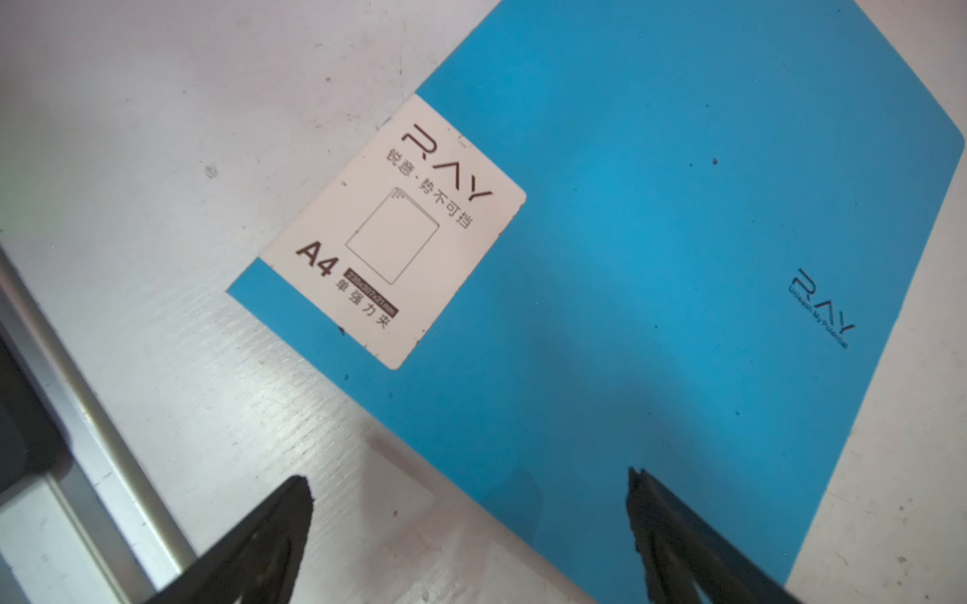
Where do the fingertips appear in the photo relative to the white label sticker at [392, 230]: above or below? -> Below.
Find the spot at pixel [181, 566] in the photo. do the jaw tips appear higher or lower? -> Higher.
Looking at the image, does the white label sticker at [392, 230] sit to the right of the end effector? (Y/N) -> N.
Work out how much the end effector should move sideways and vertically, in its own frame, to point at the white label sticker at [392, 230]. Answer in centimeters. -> Left: 2.5 centimeters; up: 5.4 centimeters.
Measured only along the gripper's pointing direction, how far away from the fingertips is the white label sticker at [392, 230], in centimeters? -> 5.6 centimeters.
